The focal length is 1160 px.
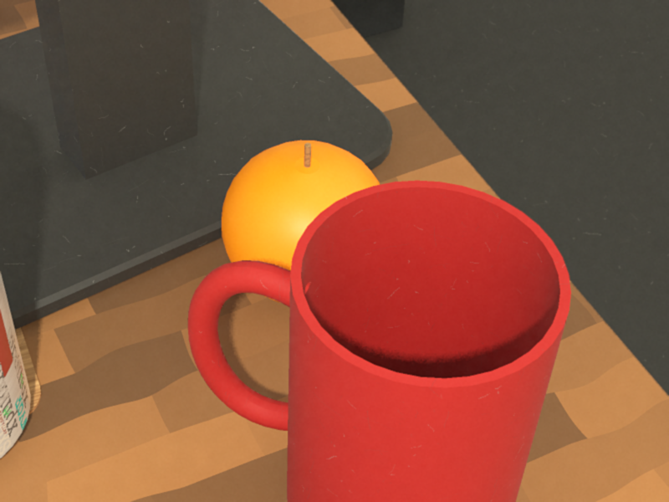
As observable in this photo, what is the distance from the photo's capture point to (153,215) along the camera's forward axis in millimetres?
486

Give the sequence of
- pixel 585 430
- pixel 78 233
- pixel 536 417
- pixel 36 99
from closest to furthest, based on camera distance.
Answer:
pixel 536 417, pixel 585 430, pixel 78 233, pixel 36 99

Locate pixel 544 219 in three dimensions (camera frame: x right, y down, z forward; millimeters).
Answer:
(334, -50, 1844)

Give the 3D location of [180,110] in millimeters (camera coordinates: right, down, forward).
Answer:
(-67, -61, 507)

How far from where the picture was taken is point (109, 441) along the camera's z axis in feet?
1.38

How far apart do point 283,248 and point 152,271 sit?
0.250 feet

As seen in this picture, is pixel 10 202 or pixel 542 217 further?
pixel 542 217

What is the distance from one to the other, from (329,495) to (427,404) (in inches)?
2.59

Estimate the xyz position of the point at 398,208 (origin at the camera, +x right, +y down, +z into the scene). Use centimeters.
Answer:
(2.0, -1.3, 36.0)

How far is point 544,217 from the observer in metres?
1.85

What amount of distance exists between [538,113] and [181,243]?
1.62 metres

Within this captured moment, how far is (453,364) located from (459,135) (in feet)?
5.25

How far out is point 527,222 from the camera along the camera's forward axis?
1.131 feet

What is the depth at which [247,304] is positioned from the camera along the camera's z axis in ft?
1.54

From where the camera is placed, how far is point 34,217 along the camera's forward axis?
1.585 ft

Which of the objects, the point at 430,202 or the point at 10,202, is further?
the point at 10,202

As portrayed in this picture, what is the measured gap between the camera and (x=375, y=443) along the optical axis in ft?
1.06

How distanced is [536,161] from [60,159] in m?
1.51

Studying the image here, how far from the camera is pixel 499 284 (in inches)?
14.52

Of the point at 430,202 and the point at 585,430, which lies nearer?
the point at 430,202

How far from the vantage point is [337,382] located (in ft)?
1.03

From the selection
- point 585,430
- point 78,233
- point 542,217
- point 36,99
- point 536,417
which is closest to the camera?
point 536,417

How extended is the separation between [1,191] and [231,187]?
110mm
